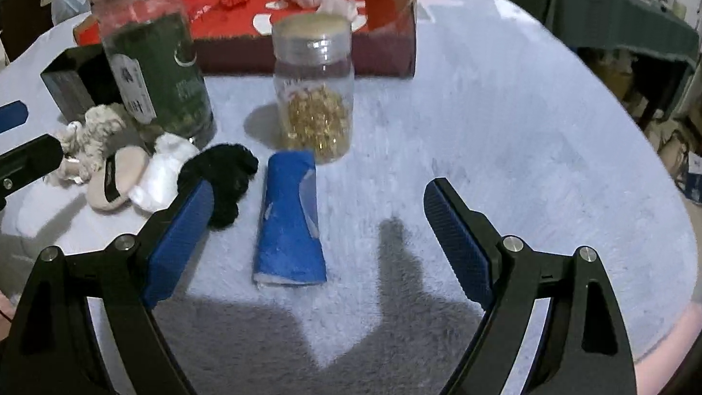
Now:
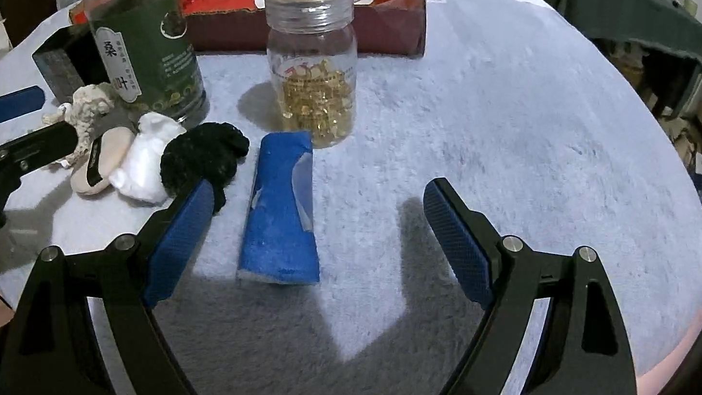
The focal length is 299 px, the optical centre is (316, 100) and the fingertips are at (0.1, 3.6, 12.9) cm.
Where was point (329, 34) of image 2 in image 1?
[330, 65]
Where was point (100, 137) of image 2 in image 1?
[112, 155]
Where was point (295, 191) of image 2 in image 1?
[302, 203]
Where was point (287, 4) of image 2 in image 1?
[292, 40]
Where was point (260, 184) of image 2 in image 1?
[271, 198]
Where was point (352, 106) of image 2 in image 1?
[349, 126]
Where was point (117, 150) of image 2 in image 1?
[133, 168]
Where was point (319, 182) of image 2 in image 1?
[322, 195]
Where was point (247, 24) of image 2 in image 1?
[250, 49]
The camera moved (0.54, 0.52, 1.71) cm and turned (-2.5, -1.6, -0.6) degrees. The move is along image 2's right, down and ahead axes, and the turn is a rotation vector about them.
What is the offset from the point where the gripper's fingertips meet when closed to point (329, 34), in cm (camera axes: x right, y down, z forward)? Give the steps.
Match in image 1: (330, 65)
Lens distortion: small
Without the rotation = (330, 65) rotated by (2.5, 1.6, 0.6) degrees = (339, 52)
Disparity in y = 52 - 34 = 18 px
Pixels from centre = 52 - 100 = -48 px
Depth = (focal length × move down - pixels from centre × move ahead) / disparity = (299 × 0.52 - (-48) × 1.71) / 18 = (155.48 - (-82.08)) / 18 = 237.56 / 18 = 13.2 cm
Right of the camera = (x - centre x) × depth / focal length = (329 - 316) × 13.2 / 299 = 0.6 cm
Down from the camera = (y - centre y) × depth / focal length = (34 - 100) × 13.2 / 299 = -2.9 cm
Offset = (right, down, depth) - fingertips = (0.6, -2.9, 13.2) - (0.1, 3.6, 12.9) = (0.5, -6.5, 0.3) cm
Is that point where the fingertips would close? no
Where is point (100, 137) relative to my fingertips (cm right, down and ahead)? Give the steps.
Match in image 1: (112, 155)
Lens distortion: too large to triangulate
Estimated depth ≈ 15.5 cm
Right of the camera ≈ -14.0 cm
Down from the camera ≈ 2.4 cm
Offset = (right, down, depth) - fingertips = (-14.0, 2.4, 15.5) - (0.1, 3.6, 12.9) = (-14.1, -1.2, 2.6) cm
Is that point where the fingertips would close? no
